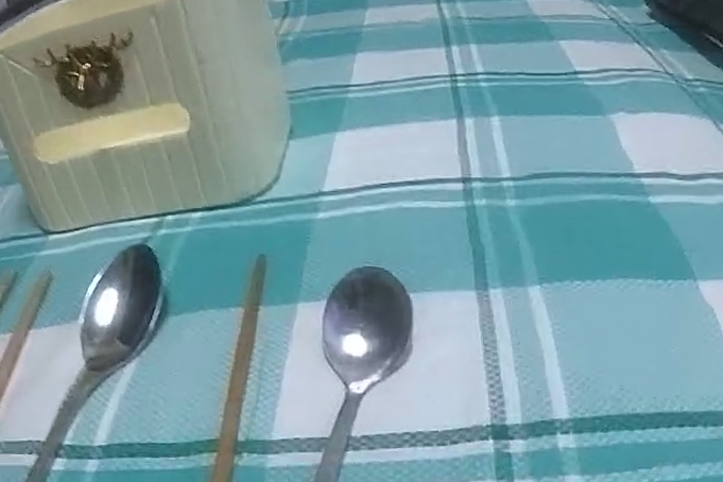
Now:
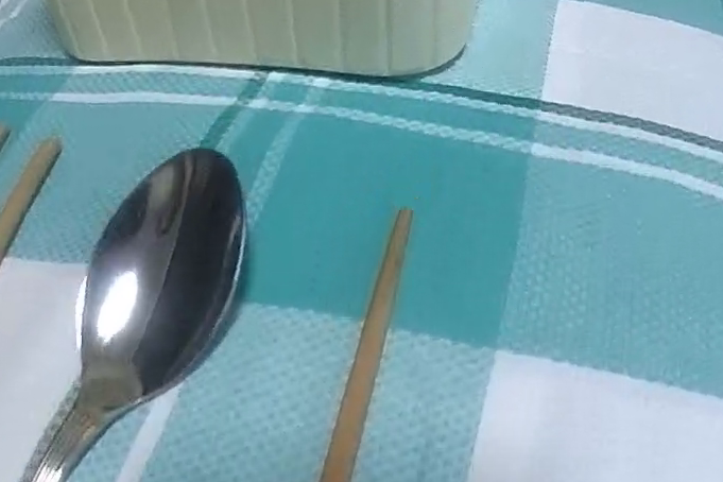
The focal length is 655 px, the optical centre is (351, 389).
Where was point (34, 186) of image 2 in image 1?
[41, 295]
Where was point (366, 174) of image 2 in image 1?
[226, 250]
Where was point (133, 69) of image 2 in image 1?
[87, 230]
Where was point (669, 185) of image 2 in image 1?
[399, 210]
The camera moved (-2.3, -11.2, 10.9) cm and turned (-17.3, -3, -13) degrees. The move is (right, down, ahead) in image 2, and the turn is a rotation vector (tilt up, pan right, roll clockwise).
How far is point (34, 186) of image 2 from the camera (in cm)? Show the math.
Match in image 1: (41, 295)
Lens distortion: too large to triangulate
Estimated depth: about 17.9 cm
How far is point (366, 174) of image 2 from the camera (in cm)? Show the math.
Match in image 1: (226, 250)
Lens distortion: too large to triangulate
Estimated depth: about 17.4 cm
